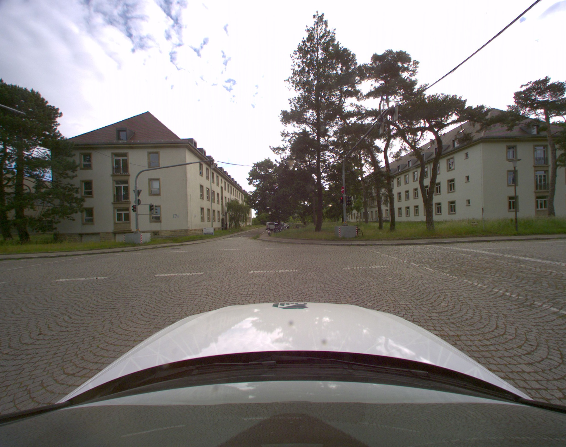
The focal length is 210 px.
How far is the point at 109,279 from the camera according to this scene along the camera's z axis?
6499mm

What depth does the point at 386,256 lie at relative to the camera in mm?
8750

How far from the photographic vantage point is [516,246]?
1025 centimetres

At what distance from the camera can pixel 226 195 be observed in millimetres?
48547

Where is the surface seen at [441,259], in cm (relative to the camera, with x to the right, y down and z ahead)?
(570, 134, 778)

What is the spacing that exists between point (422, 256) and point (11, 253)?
80.8ft

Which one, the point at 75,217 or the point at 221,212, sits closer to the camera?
the point at 75,217

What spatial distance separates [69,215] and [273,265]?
27.6m

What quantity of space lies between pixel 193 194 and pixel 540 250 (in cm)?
3182

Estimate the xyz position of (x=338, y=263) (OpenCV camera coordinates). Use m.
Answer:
(1.87, 1.46, 7.66)

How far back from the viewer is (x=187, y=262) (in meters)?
8.82

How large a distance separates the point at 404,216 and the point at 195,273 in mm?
50491

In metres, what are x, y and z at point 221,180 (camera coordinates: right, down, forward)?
(-13.78, -8.70, 44.92)

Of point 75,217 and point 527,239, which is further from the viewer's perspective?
point 75,217

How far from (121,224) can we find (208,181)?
553 inches

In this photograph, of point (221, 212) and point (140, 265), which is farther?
point (221, 212)

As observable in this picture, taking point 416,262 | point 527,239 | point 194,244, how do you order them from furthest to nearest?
point 194,244
point 527,239
point 416,262

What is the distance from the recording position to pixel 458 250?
9.73 meters

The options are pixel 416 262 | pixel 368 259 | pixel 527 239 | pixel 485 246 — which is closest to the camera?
pixel 416 262

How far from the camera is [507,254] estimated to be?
331 inches

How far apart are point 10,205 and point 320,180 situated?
2962 centimetres

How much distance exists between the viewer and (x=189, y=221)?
91.7 feet

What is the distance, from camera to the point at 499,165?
29.1 meters
